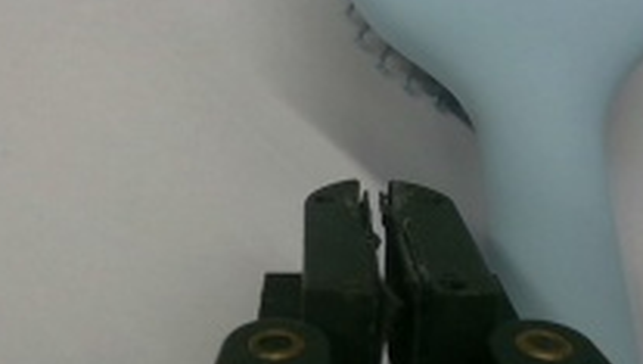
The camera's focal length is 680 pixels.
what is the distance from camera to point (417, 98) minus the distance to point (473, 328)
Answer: Point (417, 98) is 7.1 cm farther back.
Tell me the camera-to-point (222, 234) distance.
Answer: Point (222, 234) sits about 13.5 cm away.
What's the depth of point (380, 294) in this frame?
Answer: Estimated at 7.5 cm.
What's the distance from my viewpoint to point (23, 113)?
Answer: 14.6 cm, roughly.
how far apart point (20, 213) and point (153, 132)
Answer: Looks like 3.2 cm.
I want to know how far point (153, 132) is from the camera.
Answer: Around 14.4 cm.
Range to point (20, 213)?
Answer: Maybe 13.8 cm.
